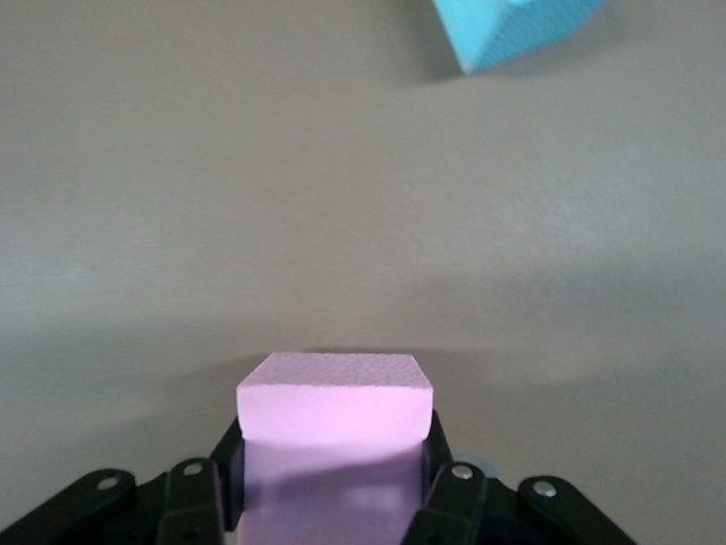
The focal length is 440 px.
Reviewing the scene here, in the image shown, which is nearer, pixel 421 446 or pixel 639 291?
pixel 421 446

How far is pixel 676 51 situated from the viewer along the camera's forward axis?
0.720ft

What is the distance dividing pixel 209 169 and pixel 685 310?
0.244m

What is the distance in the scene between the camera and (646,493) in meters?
0.218

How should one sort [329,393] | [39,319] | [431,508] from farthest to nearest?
[39,319] → [329,393] → [431,508]

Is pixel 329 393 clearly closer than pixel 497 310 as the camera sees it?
Yes

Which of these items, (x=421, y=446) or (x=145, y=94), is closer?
(x=421, y=446)

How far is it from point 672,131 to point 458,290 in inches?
5.32

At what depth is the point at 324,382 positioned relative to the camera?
0.433ft

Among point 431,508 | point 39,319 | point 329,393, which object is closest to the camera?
point 431,508

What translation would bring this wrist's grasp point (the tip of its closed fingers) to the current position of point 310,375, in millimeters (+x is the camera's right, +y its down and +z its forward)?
(-8, -31, -23)

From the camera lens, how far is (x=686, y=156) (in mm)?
219

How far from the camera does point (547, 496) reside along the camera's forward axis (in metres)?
0.102

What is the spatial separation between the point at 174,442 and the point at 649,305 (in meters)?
0.240

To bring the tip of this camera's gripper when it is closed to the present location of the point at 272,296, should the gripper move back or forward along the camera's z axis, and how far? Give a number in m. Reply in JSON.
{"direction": "forward", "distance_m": 0.043}

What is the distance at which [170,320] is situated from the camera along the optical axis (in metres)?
0.205

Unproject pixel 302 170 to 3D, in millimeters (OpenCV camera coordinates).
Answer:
(-30, -50, 208)

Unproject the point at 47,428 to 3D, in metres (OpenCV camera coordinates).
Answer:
(-0.148, 0.070, 0.201)

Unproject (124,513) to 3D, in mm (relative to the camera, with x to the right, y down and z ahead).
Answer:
(-58, 57, 105)

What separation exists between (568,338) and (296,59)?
189mm

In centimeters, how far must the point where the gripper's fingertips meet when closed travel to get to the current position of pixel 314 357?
3.5

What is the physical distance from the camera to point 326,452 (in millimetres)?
127

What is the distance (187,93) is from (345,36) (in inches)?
3.13

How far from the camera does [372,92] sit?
210 mm

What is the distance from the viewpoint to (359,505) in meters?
0.128

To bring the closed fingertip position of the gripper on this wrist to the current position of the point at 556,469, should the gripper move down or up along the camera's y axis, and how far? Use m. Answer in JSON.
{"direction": "down", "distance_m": 0.032}

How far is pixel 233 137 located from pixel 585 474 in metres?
0.237
